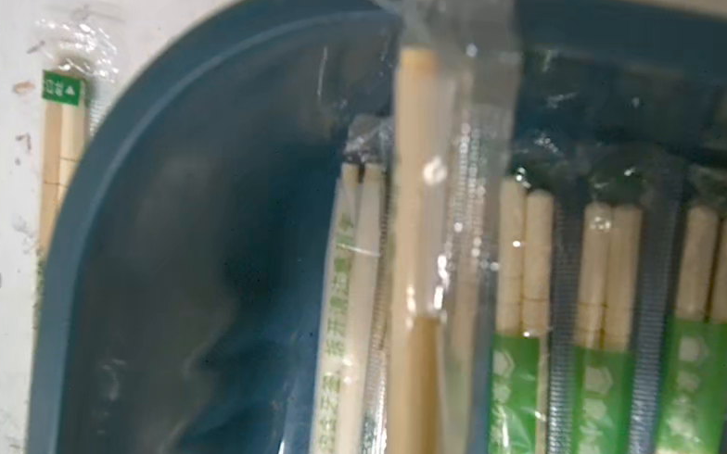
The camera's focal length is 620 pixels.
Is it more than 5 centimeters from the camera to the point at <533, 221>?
Yes.

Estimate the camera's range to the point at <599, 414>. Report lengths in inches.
Its depth is about 4.8 inches.

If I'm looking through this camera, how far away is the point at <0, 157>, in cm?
16.4 centimeters or so.

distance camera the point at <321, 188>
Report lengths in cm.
I'd estimate 13.2 centimeters.

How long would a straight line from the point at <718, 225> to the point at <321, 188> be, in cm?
Straight line: 7.8 centimeters.

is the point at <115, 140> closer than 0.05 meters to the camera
No.

